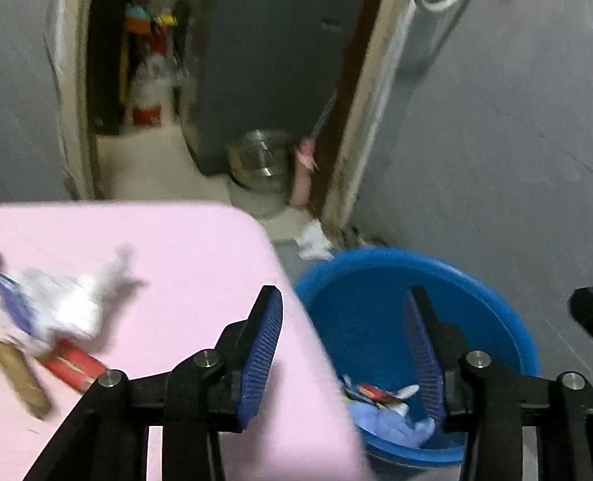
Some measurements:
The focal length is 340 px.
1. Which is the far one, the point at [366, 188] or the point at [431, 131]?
the point at [366, 188]
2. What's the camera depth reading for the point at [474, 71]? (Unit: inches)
23.7 in
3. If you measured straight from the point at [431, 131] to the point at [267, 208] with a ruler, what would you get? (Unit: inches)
21.5 in
